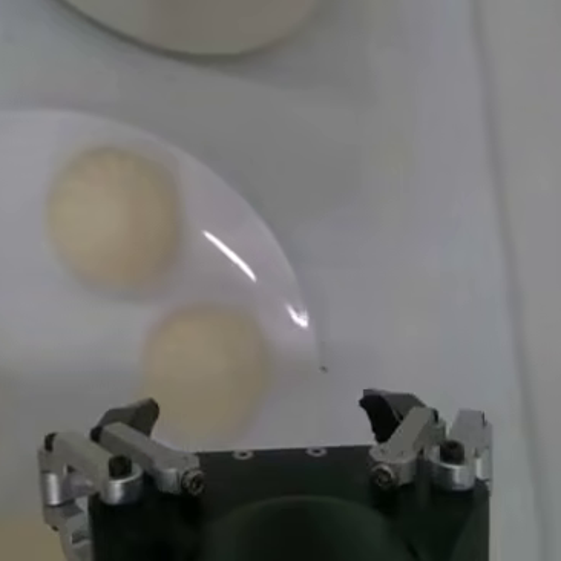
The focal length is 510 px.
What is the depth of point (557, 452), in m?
0.462
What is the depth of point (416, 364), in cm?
41.7
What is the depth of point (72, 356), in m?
0.300
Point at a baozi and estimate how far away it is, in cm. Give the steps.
Position in the image: (204, 364)
Edges: (196, 307), (218, 437)
Size in the image = √((218 − 196)² + (437 − 307)²) = 132 px
Real size ≈ 8.5 cm
Distance from the camera = focal length × real size / size in the image = 510 × 8.5 / 132 = 32.8 cm
